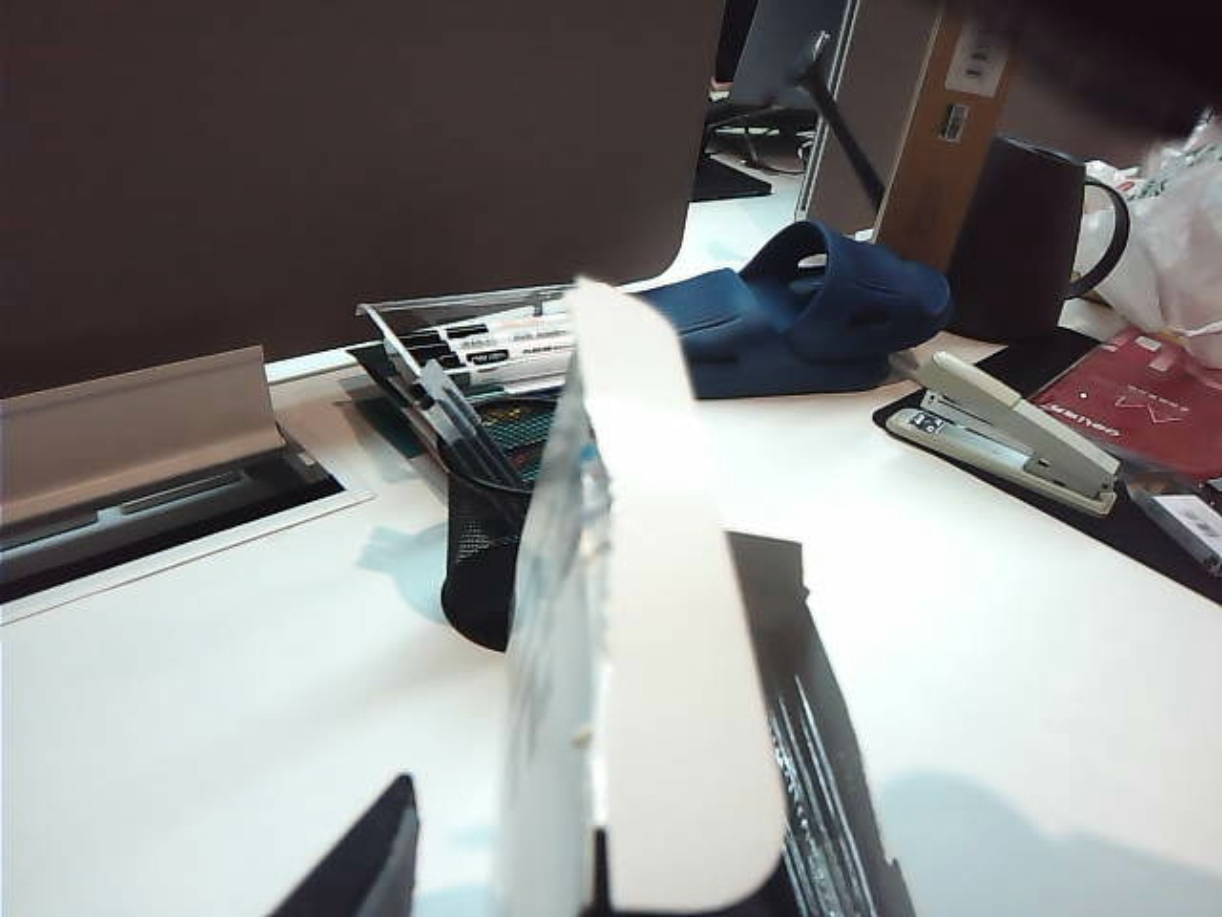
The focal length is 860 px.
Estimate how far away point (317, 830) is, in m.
0.34
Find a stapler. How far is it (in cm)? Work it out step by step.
Pixel: (974, 419)
Edges: (987, 470), (1017, 394)
Span in pixels = √((1017 - 987)² + (470 - 394)²) = 82 px
True span ≈ 5.8 cm
Depth = focal length · true span / span in pixels = 860 · 5.8 / 82 = 60.8 cm
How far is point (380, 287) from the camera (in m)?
0.62
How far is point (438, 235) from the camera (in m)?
0.63
